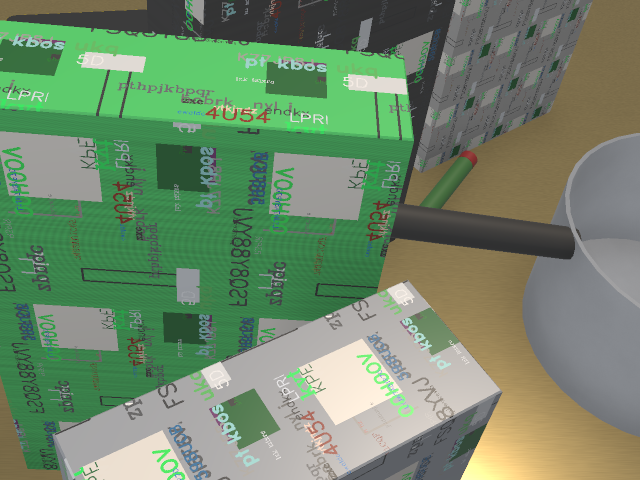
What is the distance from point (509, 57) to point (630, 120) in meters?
0.191

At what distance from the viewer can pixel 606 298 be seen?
0.545 metres

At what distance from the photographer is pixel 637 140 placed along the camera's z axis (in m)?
0.645

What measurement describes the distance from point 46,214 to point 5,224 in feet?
0.066

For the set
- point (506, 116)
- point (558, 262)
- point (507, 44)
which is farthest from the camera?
point (506, 116)

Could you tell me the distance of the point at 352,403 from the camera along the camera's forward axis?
1.106ft

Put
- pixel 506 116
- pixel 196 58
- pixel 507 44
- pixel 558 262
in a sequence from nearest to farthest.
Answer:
pixel 196 58
pixel 558 262
pixel 507 44
pixel 506 116

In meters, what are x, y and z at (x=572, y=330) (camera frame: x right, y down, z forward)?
(0.170, 0.061, 0.586)

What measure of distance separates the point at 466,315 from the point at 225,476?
1.234 feet

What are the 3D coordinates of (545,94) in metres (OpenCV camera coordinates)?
(0.210, -0.135, 0.808)

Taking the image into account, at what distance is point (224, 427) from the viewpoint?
12.76 inches

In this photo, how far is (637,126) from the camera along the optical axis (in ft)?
2.752

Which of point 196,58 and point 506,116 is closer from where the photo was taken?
point 196,58

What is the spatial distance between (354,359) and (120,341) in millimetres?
144

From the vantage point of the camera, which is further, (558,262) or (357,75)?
(558,262)

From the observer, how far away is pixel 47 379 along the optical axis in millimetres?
463

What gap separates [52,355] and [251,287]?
11.9 centimetres

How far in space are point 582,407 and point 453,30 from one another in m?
0.292

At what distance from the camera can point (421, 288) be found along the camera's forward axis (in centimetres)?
67.0

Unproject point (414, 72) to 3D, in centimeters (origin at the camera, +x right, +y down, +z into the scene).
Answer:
(6.1, -10.8, 56.2)

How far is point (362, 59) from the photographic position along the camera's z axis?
0.373 metres

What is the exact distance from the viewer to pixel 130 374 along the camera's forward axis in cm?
46.0

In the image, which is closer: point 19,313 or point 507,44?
point 19,313
